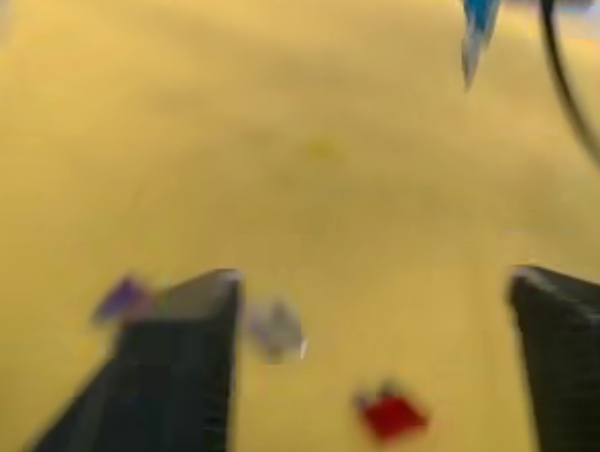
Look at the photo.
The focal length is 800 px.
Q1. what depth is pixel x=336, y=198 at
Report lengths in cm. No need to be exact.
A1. 31 cm

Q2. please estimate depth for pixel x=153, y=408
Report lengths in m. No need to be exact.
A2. 0.07 m

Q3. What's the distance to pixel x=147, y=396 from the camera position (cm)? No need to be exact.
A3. 7 cm

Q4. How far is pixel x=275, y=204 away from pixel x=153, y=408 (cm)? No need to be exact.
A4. 24 cm

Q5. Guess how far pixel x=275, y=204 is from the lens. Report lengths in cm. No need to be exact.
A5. 30 cm

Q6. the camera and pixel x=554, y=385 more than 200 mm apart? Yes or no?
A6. No

